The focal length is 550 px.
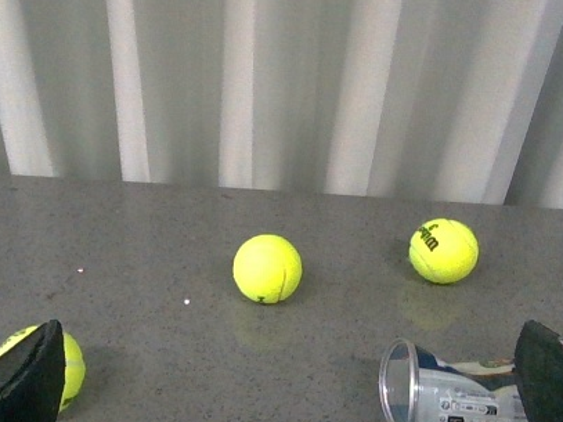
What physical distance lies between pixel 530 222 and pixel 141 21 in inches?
22.17

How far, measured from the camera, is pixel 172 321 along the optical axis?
51.5 centimetres

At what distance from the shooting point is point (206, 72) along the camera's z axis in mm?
685

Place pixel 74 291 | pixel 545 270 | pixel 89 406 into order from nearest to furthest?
pixel 89 406 → pixel 74 291 → pixel 545 270

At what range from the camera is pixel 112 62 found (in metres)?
0.67

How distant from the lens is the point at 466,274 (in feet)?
2.08

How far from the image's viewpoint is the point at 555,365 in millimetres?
92

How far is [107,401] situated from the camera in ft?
1.39

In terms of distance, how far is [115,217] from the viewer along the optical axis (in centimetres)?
67.1

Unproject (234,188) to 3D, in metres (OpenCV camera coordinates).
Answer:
(-0.066, -0.031, 0.770)

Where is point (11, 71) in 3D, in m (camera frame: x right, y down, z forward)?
(-0.340, -0.177, 0.674)

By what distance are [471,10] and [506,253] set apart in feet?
0.95

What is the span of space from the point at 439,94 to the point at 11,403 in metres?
0.70

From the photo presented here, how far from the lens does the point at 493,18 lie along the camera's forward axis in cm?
66.7

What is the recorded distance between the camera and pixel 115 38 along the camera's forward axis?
652 millimetres

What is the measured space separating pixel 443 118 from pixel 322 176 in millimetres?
168

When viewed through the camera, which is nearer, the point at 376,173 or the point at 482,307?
the point at 482,307

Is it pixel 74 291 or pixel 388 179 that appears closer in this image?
pixel 74 291

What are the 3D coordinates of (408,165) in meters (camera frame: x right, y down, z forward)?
(0.168, -0.060, 0.753)

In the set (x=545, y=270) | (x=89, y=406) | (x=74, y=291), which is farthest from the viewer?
(x=545, y=270)

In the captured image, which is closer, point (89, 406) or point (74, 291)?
point (89, 406)

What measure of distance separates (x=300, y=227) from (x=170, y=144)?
20.7cm

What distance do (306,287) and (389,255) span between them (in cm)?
12.8
